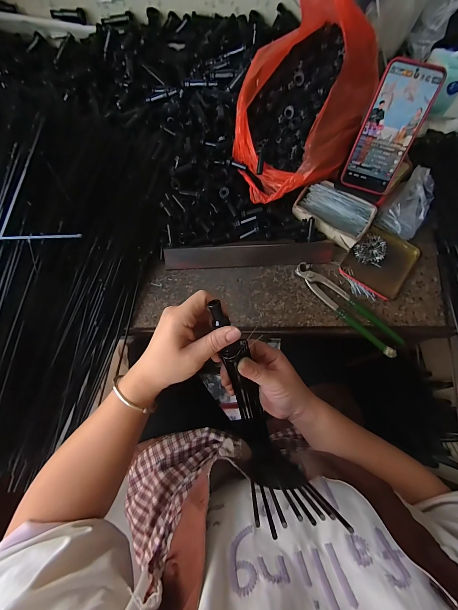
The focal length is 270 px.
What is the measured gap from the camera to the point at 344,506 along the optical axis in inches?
9.05

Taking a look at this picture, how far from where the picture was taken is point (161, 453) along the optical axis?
1.633 ft

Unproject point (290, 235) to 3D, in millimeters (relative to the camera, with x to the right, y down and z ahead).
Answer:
(109, -122, 479)

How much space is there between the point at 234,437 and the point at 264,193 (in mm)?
442

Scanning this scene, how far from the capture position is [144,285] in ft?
1.49

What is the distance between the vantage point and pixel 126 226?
1.443ft

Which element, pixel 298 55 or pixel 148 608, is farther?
pixel 298 55

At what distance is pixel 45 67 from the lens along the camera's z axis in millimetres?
557

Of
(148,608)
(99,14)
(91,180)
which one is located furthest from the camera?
(99,14)

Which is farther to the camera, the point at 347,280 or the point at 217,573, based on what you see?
the point at 347,280

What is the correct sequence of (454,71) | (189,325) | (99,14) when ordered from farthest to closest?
(99,14) > (454,71) > (189,325)

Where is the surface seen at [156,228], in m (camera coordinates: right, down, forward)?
(-0.122, -0.129, 0.456)

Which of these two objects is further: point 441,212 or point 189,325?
point 441,212

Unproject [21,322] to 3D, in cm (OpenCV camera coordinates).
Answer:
(-27.8, 2.3, 36.3)

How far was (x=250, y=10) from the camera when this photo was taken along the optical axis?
1.868ft

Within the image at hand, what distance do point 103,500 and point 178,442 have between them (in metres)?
0.22

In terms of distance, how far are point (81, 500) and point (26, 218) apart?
36.1 cm

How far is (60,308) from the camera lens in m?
0.40

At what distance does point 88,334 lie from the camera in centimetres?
40.9

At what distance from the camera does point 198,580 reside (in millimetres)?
186

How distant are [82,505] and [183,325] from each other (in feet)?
0.63

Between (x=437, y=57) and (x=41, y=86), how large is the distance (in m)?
0.77

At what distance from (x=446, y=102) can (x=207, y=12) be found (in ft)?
1.72
